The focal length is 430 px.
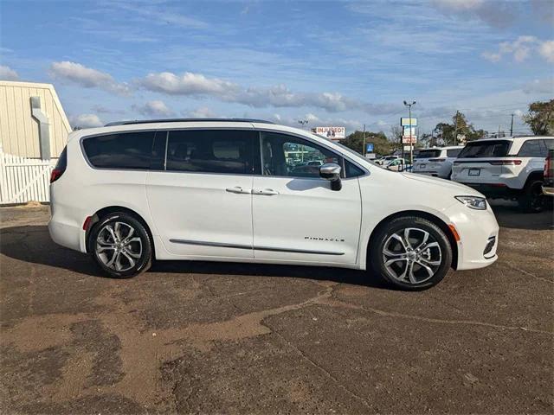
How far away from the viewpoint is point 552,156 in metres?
8.17

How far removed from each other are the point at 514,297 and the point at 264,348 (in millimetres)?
2691

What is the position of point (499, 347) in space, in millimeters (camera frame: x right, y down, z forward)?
(1708, 1071, 3291)

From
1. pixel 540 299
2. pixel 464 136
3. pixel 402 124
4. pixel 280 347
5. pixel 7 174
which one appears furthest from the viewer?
pixel 464 136

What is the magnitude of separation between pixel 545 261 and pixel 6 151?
17.1m

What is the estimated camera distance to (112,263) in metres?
4.94

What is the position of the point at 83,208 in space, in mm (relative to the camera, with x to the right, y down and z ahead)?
(-2249, 15, 4992)

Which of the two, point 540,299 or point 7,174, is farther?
point 7,174

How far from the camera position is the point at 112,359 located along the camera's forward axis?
316 cm

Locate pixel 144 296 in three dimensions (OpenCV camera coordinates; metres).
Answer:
(-1.38, 0.92, 4.45)

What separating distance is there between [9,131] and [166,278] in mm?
14131

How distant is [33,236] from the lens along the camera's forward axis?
759 cm

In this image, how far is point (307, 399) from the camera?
263 centimetres

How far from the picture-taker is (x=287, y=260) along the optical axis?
15.3 feet

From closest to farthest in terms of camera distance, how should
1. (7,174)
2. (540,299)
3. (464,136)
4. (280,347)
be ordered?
(280,347), (540,299), (7,174), (464,136)

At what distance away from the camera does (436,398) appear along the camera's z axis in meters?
2.65

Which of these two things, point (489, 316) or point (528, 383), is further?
point (489, 316)

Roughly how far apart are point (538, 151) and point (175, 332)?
31.1 ft

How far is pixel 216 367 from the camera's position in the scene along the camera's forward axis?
3018 mm

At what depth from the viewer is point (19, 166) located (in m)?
13.2

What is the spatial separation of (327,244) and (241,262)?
3.48 ft

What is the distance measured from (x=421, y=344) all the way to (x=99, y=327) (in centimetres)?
268

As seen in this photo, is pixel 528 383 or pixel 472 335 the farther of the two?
pixel 472 335
